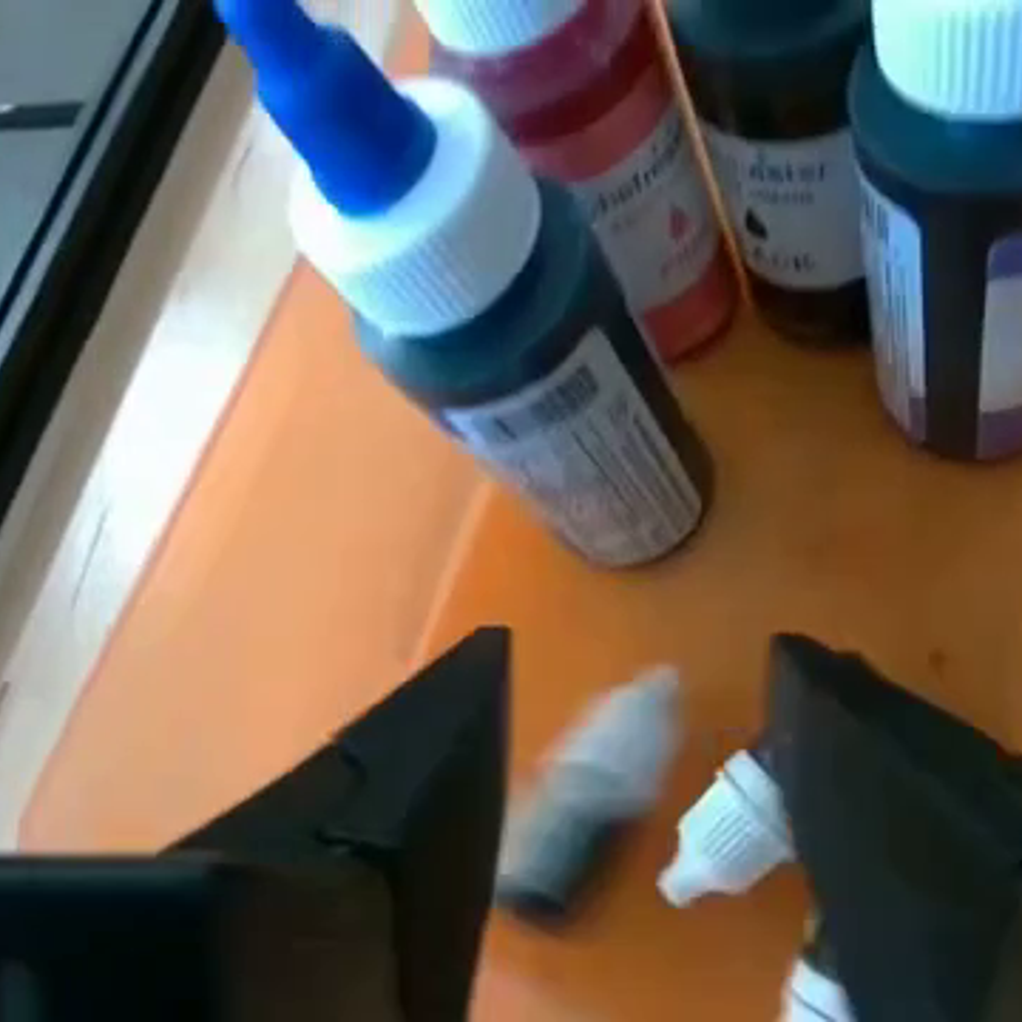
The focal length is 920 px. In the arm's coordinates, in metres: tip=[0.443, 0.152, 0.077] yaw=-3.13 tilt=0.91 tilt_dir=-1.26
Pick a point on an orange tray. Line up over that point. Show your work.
Orange tray: at (271, 452)
Going straight down, the gripper lands at: (728, 756)
Error right in the image ~ -0.109 m
Error up in the image ~ 0.087 m
Image right, in the arm's axes = (cos(yaw), sin(yaw)) = (cos(-3.13), sin(-3.13)) = (-1.000, -0.012)
Image up, in the arm's axes = (-sin(yaw), cos(yaw)) = (0.012, -1.000)
Move = error right * image right + error up * image up = -0.109 * (-1.000, -0.012) + 0.087 * (0.012, -1.000) = (0.110, -0.086) m
New position = tip + move = (0.443, 0.152) + (0.110, -0.086) = (0.553, 0.066) m
Length of the move = sqrt(0.110**2 + (-0.086)**2) = 0.140 m
Already lined up (within 0.02 m)? 0.140 >= 0.02, so no
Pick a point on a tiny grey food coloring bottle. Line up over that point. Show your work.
Tiny grey food coloring bottle: at (594, 782)
Going straight down, the gripper lands at: (728, 756)
Error right in the image ~ -0.025 m
Error up in the image ~ 0.000 m
Image right, in the arm's axes = (cos(yaw), sin(yaw)) = (cos(-3.13), sin(-3.13)) = (-1.000, -0.012)
Image up, in the arm's axes = (-sin(yaw), cos(yaw)) = (0.012, -1.000)
Move = error right * image right + error up * image up = -0.025 * (-1.000, -0.012) + 0.000 * (0.012, -1.000) = (0.025, 0.000) m
New position = tip + move = (0.443, 0.152) + (0.025, 0.000) = (0.468, 0.152) m
Length of the move = sqrt(0.025**2 + 0.000**2) = 0.025 m
Already lined up (within 0.02 m)? 0.025 >= 0.02, so no
